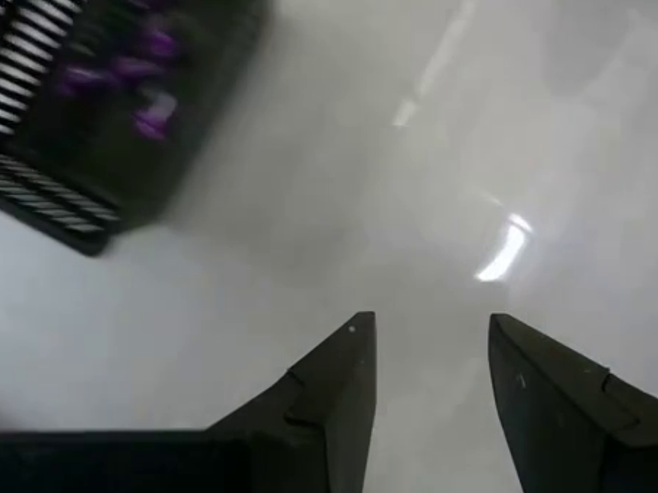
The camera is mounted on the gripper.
the black basket at (45, 151) ahead of fingertips along the tool axis	13.9 cm.
the black basket at (45, 151) lateral side vs the fingertips	Left.
the black basket at (45, 151) height off gripper centerline, wrist view	Up: 2.3 cm.
